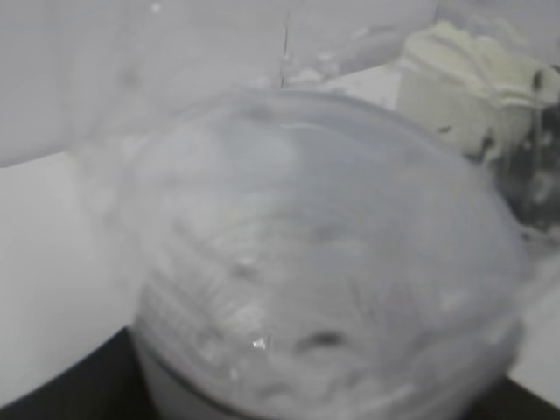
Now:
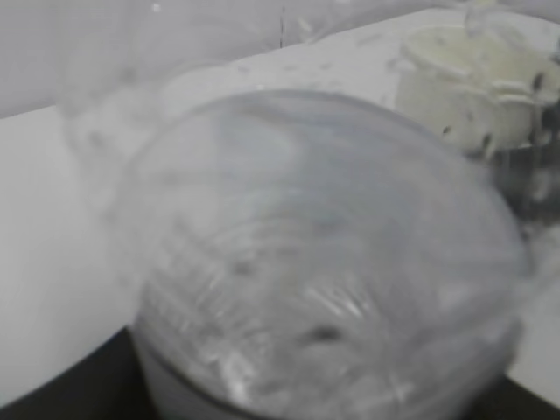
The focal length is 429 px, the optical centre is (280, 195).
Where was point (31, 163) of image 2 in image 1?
[50, 212]
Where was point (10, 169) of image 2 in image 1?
[30, 218]
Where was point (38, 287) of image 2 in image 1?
[58, 342]
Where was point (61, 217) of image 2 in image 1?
[78, 270]
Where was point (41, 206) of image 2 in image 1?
[60, 259]
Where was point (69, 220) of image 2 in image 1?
[86, 274]
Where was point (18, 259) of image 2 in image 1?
[40, 313]
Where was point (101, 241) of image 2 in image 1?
[115, 296]
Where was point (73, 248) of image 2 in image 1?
[89, 302]
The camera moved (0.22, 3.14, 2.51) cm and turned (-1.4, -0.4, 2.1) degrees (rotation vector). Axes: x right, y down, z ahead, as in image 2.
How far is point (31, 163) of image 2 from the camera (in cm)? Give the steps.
Match in image 1: (50, 212)
Lens distortion: small
Corrected for the turn = (50, 212) rotated by (1.4, 0.4, -2.1) degrees = (55, 210)
Parallax in y = 210 - 163 = 47 px
Pixels from centre = 210 - 195 = 15 px
Depth = (focal length * move down - pixels from centre * move ahead) / parallax = (429 * 3.14 - 15 * 2.51) / 47 = (1347.06 - 37.65) / 47 = 1309.41 / 47 = 27.9 cm
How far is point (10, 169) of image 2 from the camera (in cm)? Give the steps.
Match in image 1: (30, 218)
Lens distortion: small
Corrected for the turn = (30, 218) rotated by (1.4, 0.4, -2.1) degrees = (35, 216)
Parallax in y = 216 - 169 = 47 px
Pixels from centre = 216 - 195 = 21 px
Depth = (focal length * move down - pixels from centre * move ahead) / parallax = (429 * 3.14 - 21 * 2.51) / 47 = (1347.06 - 52.71) / 47 = 1294.35 / 47 = 27.5 cm
